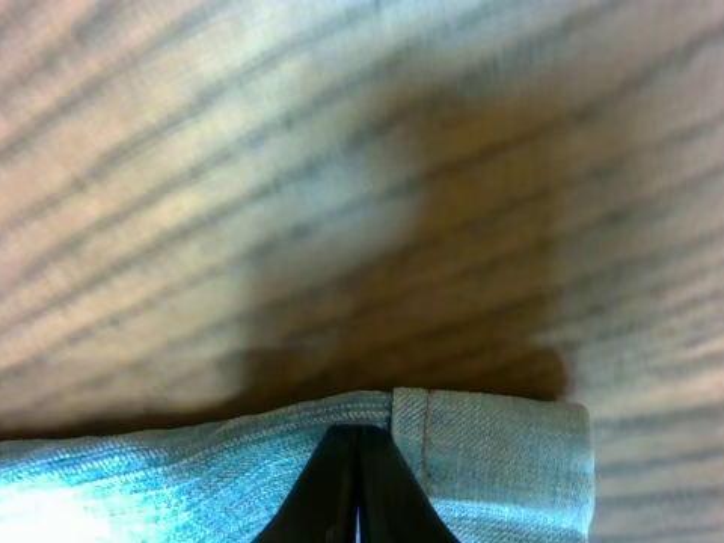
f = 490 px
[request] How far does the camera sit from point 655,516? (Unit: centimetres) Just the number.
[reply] 10.0
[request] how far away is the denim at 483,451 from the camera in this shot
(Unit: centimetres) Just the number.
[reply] 8.7
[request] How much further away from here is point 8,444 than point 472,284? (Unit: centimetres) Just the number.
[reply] 2.3
